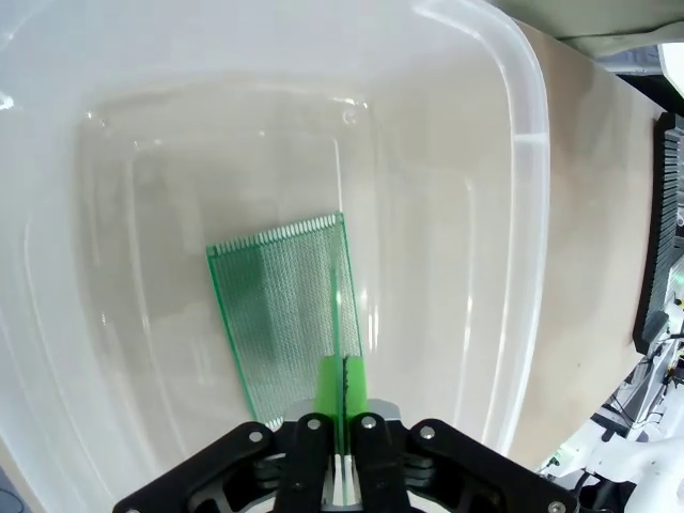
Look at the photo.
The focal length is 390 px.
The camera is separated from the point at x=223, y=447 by 4 in.
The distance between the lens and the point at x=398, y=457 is 3 in.
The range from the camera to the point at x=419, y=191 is 10 in.
